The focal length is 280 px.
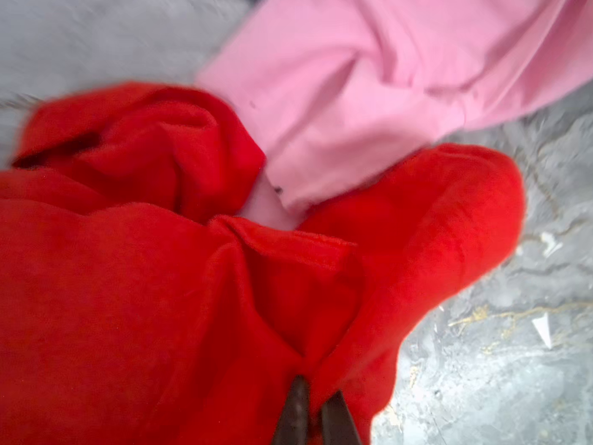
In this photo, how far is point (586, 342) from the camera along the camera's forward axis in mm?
160

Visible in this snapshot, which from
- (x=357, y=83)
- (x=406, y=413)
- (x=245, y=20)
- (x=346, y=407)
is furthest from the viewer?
(x=245, y=20)

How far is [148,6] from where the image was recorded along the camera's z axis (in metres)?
0.210

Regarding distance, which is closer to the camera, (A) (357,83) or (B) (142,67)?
(A) (357,83)

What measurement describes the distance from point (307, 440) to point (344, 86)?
14.5 centimetres

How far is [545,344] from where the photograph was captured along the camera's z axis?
0.535 feet

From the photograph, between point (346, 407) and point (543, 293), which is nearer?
point (346, 407)

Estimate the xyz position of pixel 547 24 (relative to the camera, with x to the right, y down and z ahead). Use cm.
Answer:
(12.8, -9.4, 13.6)

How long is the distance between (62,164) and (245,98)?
0.335ft

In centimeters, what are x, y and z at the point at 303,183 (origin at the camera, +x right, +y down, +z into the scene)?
(0.5, -2.0, 16.1)

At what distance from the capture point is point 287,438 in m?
0.066

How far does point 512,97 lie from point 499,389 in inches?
6.26

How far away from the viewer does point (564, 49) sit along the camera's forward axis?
13.1cm

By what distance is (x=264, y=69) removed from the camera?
16.5cm

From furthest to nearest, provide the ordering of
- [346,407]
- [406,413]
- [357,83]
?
1. [406,413]
2. [357,83]
3. [346,407]

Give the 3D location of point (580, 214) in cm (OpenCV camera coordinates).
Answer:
(17.8, -0.5, 16.5)

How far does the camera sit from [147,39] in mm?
209

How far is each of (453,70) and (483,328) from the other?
0.144 meters

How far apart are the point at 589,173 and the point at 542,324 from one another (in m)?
0.094

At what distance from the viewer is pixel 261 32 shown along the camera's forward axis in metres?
0.162

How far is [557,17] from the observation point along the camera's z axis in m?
0.136

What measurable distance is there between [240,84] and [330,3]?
2.51 inches
